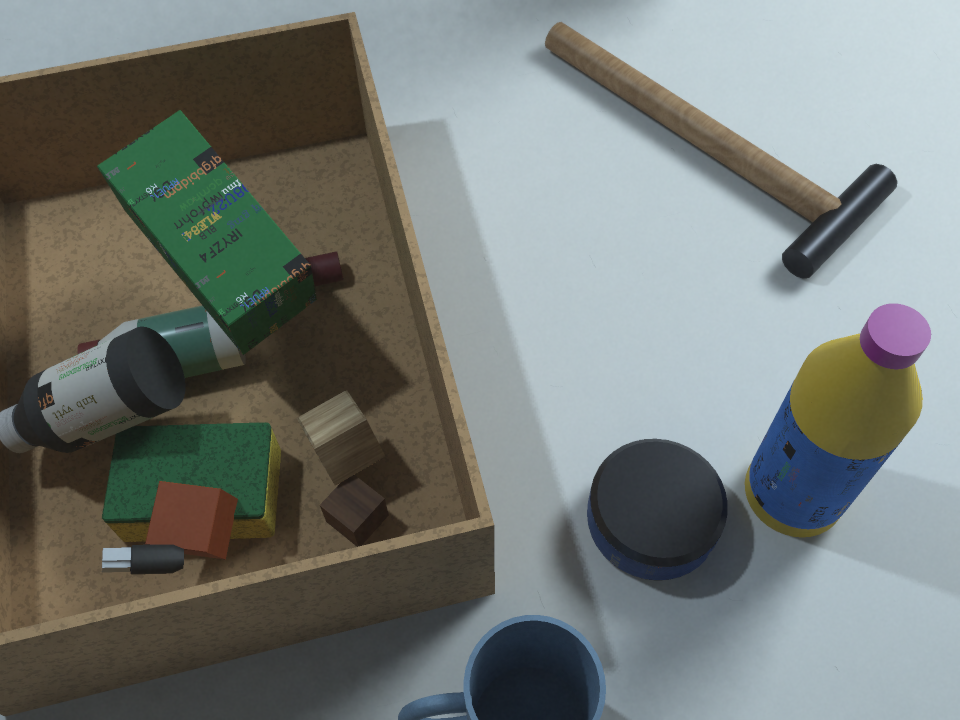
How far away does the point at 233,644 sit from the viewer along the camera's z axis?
0.593m

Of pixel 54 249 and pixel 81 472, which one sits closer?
pixel 81 472

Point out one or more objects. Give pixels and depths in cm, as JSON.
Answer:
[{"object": "hammer", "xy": [738, 154], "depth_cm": 78.1}, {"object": "bottle", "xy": [96, 394], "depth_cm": 60.4}]

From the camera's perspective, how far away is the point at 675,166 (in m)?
0.805

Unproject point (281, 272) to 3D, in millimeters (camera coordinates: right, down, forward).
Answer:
(-120, -53, 616)

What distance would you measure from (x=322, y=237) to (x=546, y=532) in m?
0.286

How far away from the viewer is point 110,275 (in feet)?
2.485

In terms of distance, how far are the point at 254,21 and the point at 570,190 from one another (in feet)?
1.089

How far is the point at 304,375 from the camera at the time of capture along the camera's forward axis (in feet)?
2.336

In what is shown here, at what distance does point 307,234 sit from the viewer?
77.4 centimetres

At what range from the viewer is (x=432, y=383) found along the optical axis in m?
0.690

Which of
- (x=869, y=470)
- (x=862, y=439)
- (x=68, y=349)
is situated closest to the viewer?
(x=862, y=439)

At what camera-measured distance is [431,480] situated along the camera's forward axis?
0.671m

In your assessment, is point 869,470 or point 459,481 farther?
point 459,481

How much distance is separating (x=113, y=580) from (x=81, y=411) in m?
0.113

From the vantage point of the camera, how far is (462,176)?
804mm

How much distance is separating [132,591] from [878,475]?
1.598ft

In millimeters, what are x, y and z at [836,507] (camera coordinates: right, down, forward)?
(214, 88, 608)
